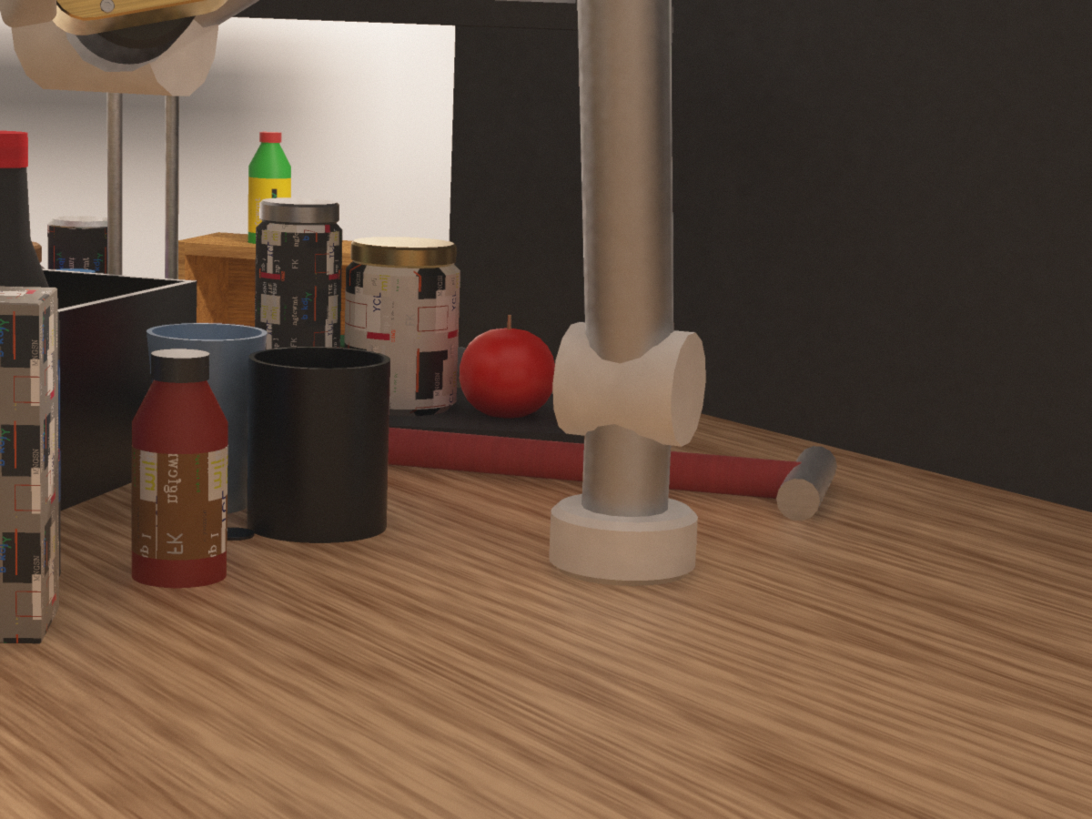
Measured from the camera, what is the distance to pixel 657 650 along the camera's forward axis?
0.980 meters

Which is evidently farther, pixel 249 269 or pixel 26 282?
pixel 249 269

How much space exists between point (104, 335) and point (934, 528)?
20.60 inches

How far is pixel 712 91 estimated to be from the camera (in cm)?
157.1

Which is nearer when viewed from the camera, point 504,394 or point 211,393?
point 211,393

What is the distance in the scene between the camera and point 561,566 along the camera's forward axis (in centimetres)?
110.7

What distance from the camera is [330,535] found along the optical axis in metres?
1.159

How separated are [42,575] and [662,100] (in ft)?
1.278

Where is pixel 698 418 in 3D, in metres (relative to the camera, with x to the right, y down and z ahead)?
(0.084, 0.005, 1.122)

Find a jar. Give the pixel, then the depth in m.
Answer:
(298, 272), 1.457 m

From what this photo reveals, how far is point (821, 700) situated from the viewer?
91.4cm

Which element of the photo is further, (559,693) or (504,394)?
(504,394)

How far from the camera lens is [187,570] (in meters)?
1.055

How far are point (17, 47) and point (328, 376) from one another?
0.312 meters

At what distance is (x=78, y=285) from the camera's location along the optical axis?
1376 millimetres

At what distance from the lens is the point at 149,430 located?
1.043 metres

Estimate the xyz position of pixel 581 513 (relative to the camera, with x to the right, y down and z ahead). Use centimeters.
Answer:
(2.0, 5.7, 110.3)

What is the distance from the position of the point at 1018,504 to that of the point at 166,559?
0.576 m
